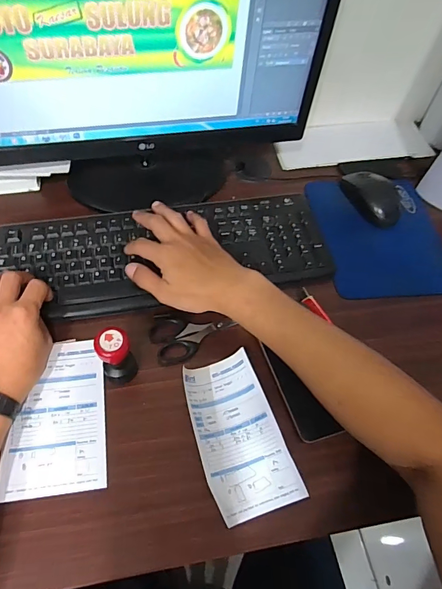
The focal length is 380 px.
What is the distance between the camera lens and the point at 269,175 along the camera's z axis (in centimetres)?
63.7

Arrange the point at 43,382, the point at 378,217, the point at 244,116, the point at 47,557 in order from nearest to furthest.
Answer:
the point at 47,557
the point at 43,382
the point at 244,116
the point at 378,217

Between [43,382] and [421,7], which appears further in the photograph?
[421,7]

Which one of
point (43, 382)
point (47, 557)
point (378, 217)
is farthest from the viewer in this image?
point (378, 217)

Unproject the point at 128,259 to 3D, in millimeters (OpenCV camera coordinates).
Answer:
(-121, -45, 492)

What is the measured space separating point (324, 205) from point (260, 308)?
0.943 ft

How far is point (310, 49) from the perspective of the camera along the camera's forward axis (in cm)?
47.1

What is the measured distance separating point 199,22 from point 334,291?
347 millimetres

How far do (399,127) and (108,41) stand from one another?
21.11 inches

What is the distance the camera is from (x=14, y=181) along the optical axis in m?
0.543

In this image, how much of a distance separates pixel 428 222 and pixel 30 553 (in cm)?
66.2

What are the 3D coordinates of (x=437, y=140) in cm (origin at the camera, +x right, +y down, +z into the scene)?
(36.5, -25.8, 69.3)

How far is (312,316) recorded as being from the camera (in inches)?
15.58

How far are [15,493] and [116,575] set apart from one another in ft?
0.412

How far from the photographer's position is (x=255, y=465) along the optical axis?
0.387 meters

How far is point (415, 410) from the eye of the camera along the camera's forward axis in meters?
0.331

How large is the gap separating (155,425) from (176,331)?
11.4cm

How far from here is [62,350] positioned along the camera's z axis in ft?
1.418

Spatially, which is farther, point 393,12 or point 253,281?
point 393,12

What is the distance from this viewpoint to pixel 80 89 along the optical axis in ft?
1.642

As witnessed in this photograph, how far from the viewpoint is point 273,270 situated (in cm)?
50.3

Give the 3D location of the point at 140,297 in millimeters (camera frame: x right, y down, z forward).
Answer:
(-103, 5, 477)
